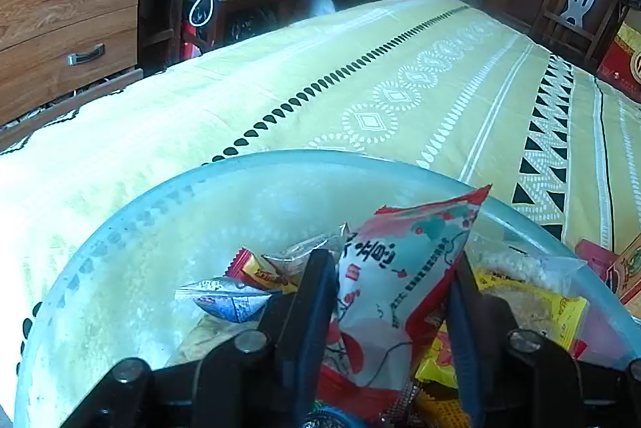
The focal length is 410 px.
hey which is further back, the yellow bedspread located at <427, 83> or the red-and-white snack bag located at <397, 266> yellow bedspread
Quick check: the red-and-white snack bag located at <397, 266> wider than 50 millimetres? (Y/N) N.
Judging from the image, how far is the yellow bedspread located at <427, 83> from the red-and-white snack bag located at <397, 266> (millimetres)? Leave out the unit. 599
